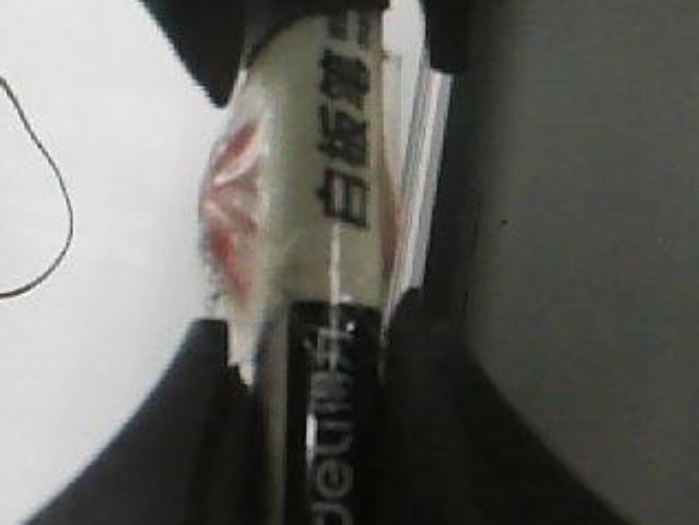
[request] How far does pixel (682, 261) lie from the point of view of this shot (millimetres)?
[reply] roughly 1085 millimetres
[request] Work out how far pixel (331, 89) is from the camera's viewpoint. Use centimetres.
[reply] roughly 13.6 centimetres
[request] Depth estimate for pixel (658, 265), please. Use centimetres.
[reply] roughly 109.2 centimetres
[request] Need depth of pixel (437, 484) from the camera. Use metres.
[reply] roughly 0.092 metres
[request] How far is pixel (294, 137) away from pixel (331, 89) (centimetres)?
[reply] roughly 0.8 centimetres
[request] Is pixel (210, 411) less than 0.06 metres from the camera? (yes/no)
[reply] no
